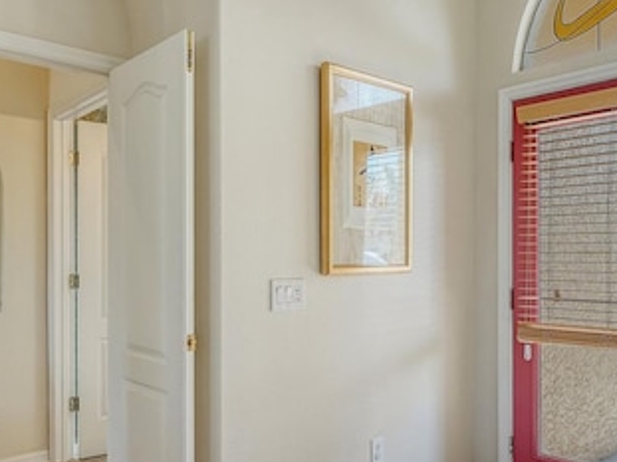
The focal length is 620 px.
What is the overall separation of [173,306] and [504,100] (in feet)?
6.69

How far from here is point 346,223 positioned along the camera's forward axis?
2656mm

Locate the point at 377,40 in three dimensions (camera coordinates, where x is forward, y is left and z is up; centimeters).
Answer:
(290, -32, 86)

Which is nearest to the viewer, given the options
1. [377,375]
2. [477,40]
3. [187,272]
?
[187,272]

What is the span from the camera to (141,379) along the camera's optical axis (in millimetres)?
2427

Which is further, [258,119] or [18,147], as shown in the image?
[18,147]

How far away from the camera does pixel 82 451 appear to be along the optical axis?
370cm

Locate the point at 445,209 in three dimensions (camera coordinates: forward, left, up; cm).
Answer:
(319, -70, 10)

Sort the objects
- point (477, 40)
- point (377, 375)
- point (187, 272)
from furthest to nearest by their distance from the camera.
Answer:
point (477, 40) > point (377, 375) > point (187, 272)

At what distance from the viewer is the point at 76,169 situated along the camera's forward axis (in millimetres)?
3748

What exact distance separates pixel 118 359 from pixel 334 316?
3.14 feet

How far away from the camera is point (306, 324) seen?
2517 millimetres

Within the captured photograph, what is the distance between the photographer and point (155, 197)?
2.36 m

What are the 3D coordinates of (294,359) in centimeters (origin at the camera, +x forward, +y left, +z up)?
(247, 6, -53)

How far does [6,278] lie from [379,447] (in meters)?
2.34

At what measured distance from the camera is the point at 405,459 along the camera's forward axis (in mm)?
2910

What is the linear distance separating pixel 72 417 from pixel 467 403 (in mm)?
2359

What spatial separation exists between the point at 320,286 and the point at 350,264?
0.18 metres

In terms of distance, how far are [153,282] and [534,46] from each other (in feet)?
7.33

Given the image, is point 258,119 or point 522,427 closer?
point 258,119

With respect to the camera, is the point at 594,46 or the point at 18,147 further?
the point at 18,147

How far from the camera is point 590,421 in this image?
9.43 ft

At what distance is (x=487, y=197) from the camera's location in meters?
3.31
